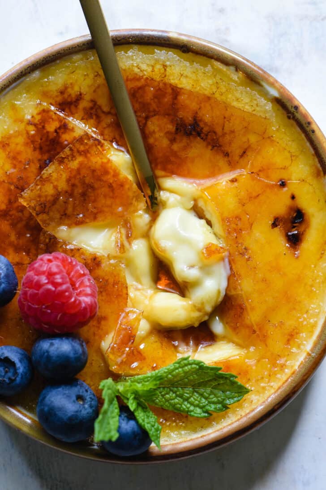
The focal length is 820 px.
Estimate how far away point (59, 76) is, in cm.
24.0
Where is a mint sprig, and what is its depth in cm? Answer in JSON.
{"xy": [169, 395], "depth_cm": 23.1}
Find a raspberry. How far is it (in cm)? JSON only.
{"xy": [57, 294], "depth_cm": 21.9}
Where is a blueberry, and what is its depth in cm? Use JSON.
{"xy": [68, 410], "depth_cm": 22.2}
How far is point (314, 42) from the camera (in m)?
0.277
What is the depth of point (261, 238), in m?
0.239
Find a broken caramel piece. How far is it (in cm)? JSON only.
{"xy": [82, 188], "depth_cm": 23.9}
